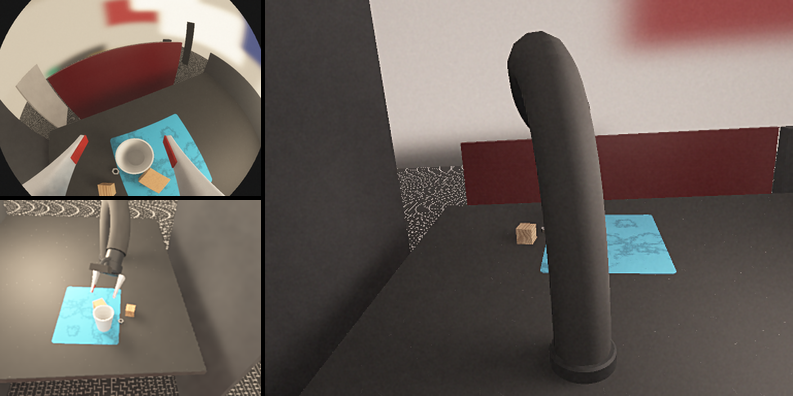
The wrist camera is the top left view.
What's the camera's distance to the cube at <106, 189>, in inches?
4.8in
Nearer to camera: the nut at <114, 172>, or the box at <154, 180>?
the box
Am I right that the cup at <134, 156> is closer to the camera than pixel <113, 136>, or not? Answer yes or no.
yes
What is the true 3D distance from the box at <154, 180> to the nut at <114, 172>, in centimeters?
11.2cm
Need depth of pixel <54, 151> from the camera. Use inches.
8.3in
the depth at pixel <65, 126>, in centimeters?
29.6cm
